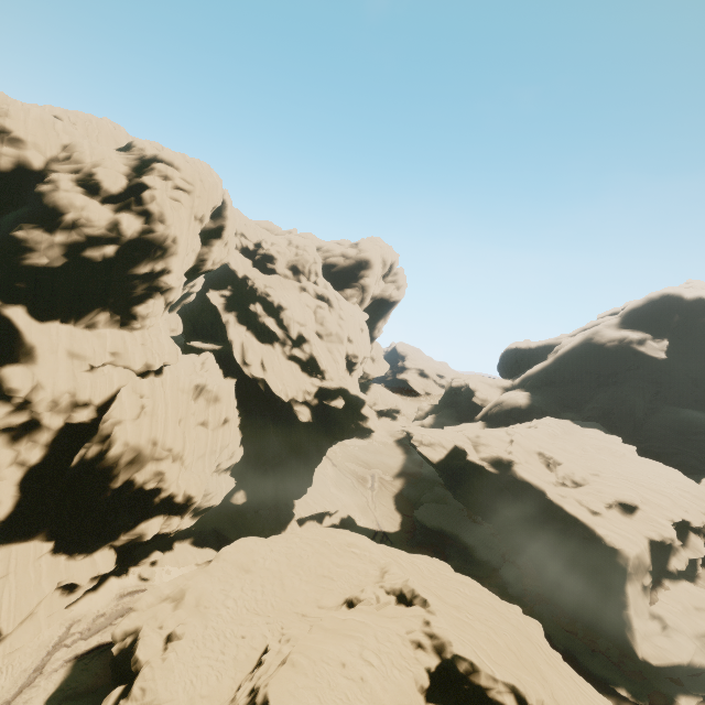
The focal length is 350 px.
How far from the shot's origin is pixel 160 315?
3347 cm

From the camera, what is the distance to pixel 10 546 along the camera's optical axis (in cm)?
2322

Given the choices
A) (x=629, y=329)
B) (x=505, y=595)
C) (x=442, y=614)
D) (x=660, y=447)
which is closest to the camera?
(x=442, y=614)

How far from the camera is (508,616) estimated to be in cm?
2327

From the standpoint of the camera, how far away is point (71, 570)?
26422 millimetres

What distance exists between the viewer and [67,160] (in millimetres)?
30312

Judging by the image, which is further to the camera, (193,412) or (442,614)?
(193,412)

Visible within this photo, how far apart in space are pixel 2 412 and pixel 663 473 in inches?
2682

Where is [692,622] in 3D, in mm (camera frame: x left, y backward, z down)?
(-30067, -31188, 23927)

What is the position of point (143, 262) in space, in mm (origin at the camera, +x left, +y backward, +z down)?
(17830, -30109, -7668)

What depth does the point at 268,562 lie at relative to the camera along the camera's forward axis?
25.0 meters

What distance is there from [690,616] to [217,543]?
46408 mm

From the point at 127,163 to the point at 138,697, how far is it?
38.4 meters

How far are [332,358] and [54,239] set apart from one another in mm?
33466

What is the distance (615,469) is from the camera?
44.6 metres

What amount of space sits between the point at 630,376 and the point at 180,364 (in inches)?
3020

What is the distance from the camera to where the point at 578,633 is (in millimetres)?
33375

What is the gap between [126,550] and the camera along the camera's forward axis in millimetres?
30047

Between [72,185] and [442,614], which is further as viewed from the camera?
[72,185]

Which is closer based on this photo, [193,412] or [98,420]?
[98,420]

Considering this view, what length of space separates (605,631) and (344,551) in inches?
1022

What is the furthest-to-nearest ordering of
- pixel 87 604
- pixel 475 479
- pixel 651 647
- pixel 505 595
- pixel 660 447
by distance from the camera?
pixel 660 447 > pixel 475 479 > pixel 505 595 > pixel 651 647 > pixel 87 604

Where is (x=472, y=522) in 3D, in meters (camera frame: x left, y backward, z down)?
(-18.57, -54.78, 26.45)
